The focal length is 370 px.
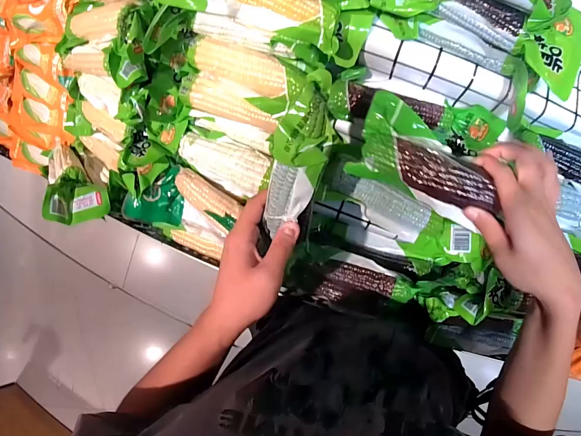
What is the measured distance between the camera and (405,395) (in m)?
0.31

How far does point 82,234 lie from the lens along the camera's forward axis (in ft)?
4.97

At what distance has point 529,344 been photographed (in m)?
0.29

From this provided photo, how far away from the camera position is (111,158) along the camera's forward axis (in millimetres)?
516

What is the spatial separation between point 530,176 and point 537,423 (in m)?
0.27

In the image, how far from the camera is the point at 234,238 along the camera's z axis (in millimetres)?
357

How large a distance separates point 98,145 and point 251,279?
380 millimetres

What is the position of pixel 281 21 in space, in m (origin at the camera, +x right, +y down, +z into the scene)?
(-0.017, -0.211, 0.354)

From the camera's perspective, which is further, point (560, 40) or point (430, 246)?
point (430, 246)

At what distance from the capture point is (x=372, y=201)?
447 millimetres

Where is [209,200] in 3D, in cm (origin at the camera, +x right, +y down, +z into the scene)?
(-10.9, -2.2, 48.3)

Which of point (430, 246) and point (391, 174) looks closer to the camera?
point (391, 174)

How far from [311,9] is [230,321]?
0.33 metres

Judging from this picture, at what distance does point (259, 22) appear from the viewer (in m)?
0.36

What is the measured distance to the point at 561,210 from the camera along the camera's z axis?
37.1 cm

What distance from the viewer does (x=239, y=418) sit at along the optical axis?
0.23m

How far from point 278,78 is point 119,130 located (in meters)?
0.26

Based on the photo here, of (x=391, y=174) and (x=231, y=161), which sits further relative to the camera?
(x=231, y=161)

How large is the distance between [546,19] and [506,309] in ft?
1.22

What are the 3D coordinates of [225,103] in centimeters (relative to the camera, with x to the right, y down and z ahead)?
(-8.4, -13.9, 43.2)

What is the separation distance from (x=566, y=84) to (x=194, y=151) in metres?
0.46
